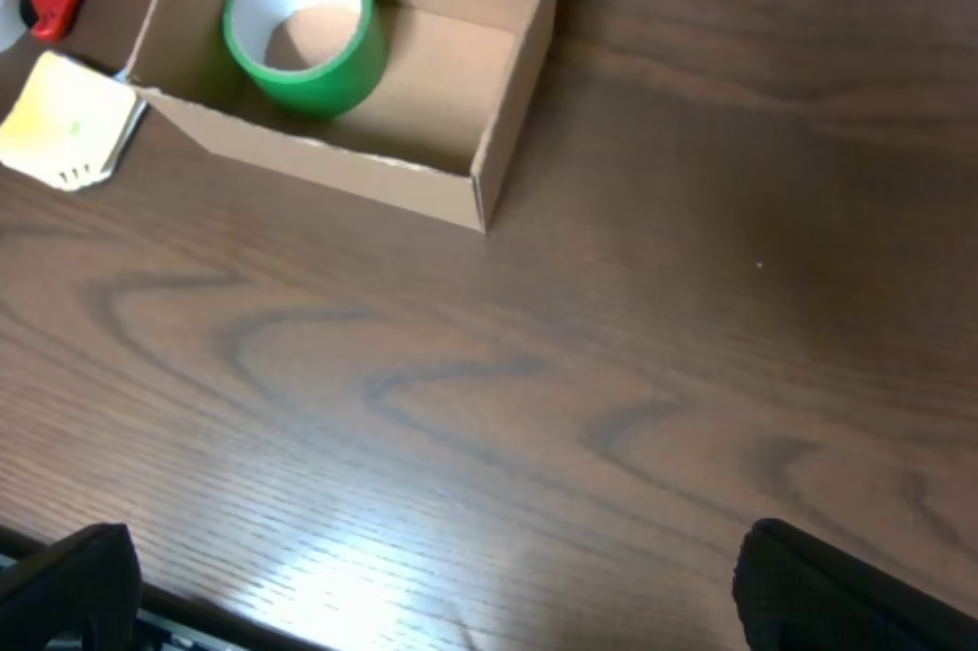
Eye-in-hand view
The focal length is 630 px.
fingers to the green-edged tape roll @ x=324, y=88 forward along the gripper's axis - 12.6 inches
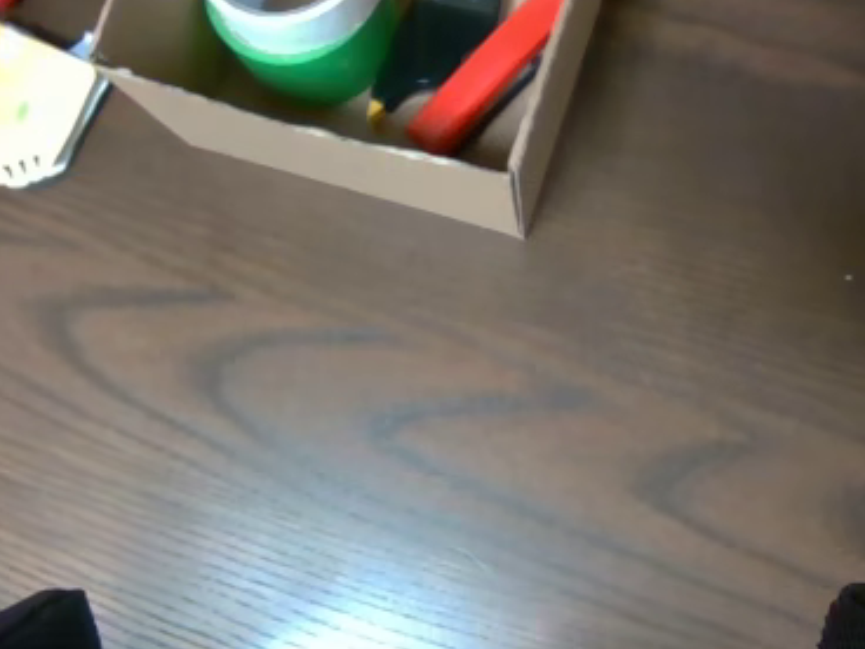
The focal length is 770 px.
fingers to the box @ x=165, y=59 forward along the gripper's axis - 12.5 inches
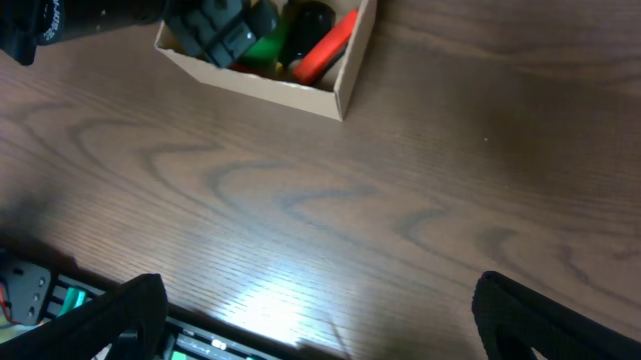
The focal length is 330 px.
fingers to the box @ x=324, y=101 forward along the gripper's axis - 9.9 inches
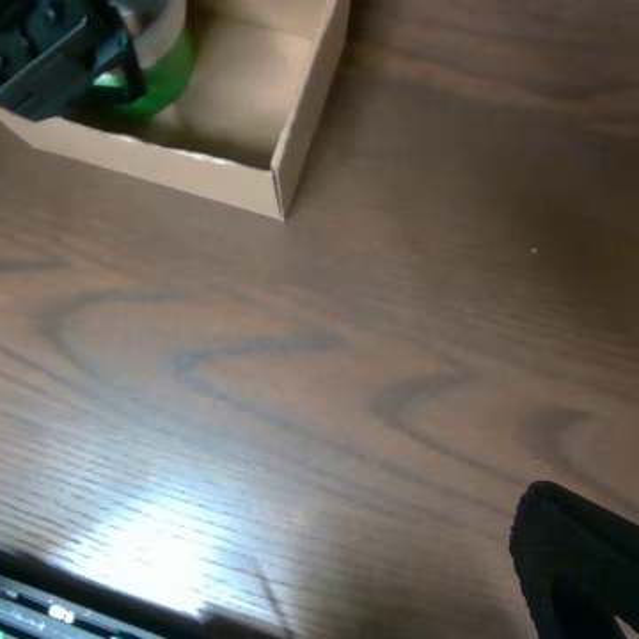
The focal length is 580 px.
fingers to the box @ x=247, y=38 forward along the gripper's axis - 14.9 inches
